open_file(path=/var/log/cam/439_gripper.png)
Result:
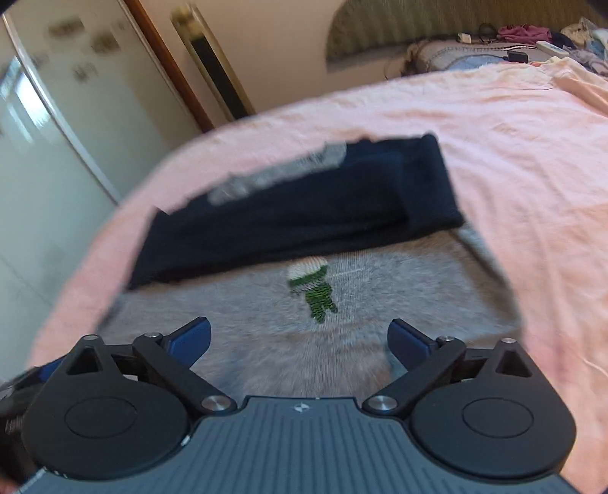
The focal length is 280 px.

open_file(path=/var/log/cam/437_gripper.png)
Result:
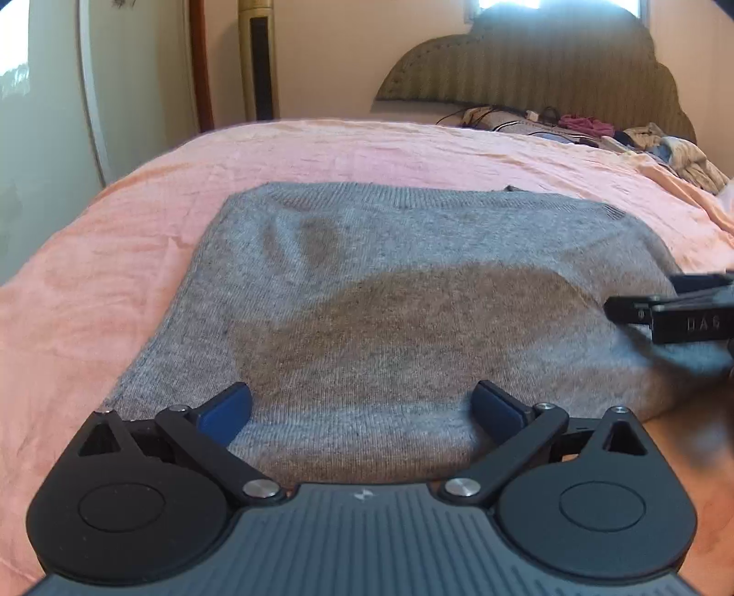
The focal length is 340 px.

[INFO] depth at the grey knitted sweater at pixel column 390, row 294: 171 millimeters.
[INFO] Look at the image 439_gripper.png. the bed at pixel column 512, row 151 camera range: 221 millimeters.
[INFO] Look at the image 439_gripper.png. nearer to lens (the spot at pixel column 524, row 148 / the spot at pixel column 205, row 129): The spot at pixel column 524, row 148.
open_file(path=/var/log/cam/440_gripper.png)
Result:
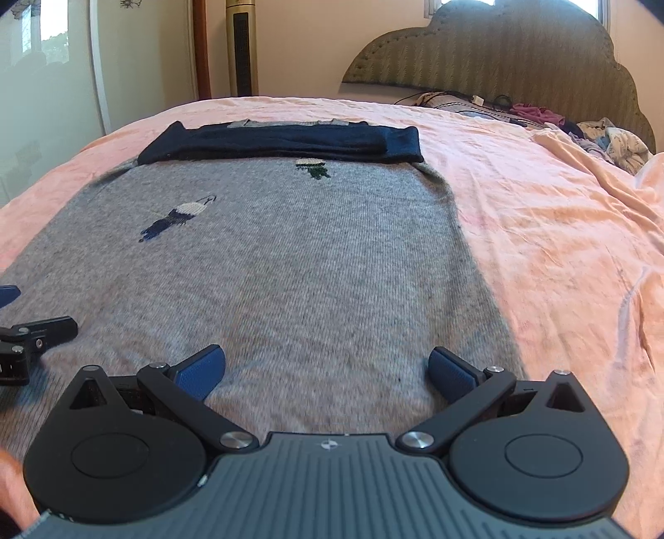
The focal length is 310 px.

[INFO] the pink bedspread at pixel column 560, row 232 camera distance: 228 millimeters.
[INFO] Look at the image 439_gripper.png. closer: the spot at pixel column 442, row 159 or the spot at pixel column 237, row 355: The spot at pixel column 237, row 355.
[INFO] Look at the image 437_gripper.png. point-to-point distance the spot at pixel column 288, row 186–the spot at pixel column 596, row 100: 1703 millimeters.
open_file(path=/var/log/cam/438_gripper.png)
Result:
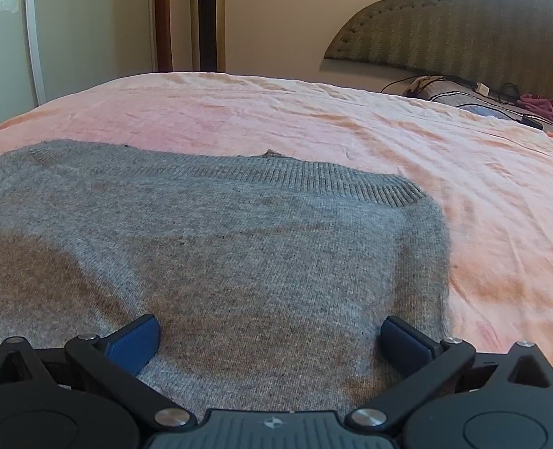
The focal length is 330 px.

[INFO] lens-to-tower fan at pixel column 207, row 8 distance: 1029 millimeters.
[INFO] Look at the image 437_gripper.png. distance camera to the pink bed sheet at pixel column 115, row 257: 235 millimeters.
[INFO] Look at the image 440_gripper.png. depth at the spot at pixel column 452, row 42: 1026 millimeters.
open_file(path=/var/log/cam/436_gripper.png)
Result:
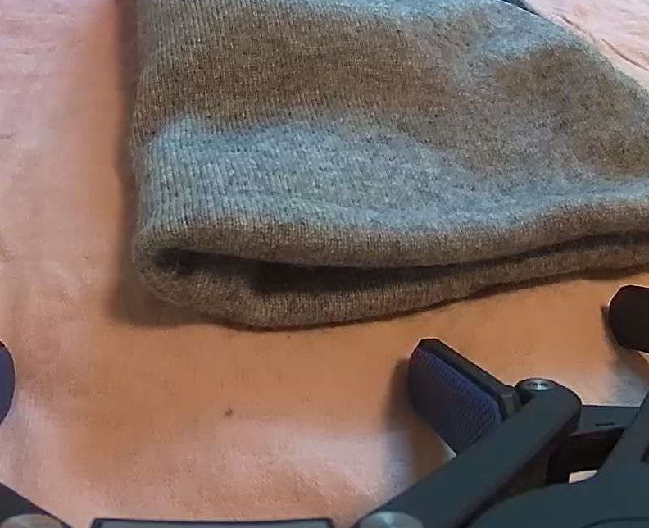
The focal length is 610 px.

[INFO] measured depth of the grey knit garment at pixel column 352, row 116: 191 millimeters.
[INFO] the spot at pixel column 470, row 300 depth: 171 millimeters.
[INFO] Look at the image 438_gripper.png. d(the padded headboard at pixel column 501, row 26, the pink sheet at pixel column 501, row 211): 1269 millimeters.
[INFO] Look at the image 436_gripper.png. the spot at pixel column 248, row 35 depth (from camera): 192 millimeters.
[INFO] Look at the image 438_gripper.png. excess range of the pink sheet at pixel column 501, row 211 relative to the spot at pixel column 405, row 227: 45 millimeters.
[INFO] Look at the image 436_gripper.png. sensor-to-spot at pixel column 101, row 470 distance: 121 millimeters.
